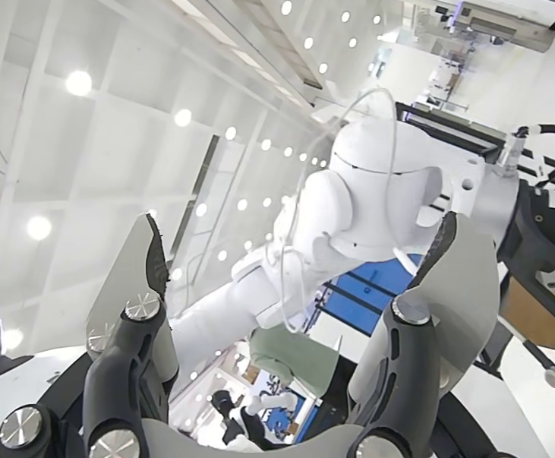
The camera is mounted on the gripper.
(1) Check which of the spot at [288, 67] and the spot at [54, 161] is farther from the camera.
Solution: The spot at [288, 67].
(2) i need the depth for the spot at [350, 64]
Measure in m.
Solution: 5.9 m.
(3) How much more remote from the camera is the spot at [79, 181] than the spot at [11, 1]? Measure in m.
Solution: 1.0 m.
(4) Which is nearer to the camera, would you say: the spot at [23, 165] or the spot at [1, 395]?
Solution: The spot at [1, 395].
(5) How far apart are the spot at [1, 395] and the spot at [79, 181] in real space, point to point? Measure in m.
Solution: 3.5 m.
